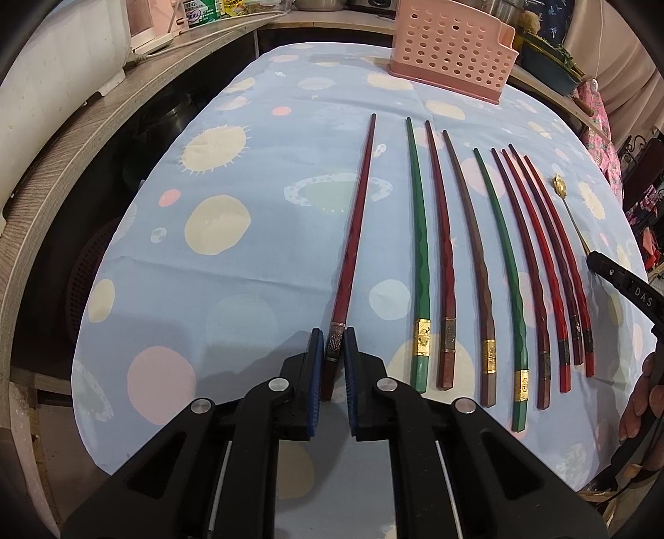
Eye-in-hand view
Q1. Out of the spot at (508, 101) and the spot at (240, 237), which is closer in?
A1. The spot at (240, 237)

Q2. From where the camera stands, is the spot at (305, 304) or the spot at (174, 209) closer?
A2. The spot at (305, 304)

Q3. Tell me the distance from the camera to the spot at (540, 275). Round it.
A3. Approx. 0.15 metres

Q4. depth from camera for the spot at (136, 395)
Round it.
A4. Approx. 0.10 metres

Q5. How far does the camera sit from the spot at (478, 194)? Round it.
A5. Approx. 0.18 metres

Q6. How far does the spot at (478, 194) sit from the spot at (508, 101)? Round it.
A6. Approx. 0.33 metres

